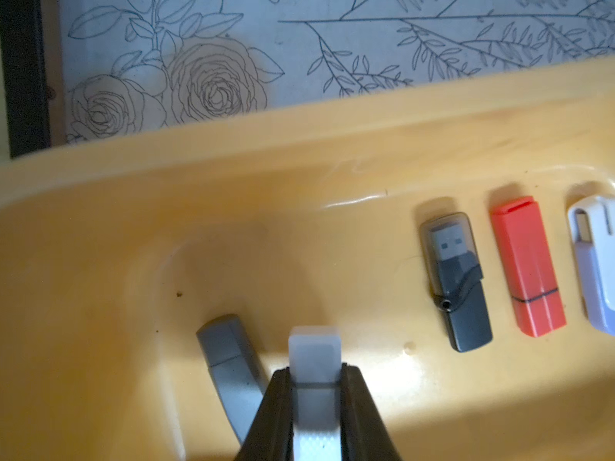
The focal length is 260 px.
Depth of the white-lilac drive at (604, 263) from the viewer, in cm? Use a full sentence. The camera sees the white-lilac drive at (604, 263) at a depth of 10.4 cm.
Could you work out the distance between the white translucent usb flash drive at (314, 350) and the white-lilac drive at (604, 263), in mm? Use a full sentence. The white translucent usb flash drive at (314, 350) and the white-lilac drive at (604, 263) are 123 mm apart.
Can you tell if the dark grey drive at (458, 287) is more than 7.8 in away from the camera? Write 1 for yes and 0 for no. 0
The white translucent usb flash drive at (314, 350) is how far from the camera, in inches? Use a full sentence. The white translucent usb flash drive at (314, 350) is at a depth of 3.4 in.
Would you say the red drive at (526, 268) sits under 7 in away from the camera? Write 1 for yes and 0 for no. 1
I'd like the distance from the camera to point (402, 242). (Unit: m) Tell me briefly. The camera is separated from point (402, 242) by 0.103 m.
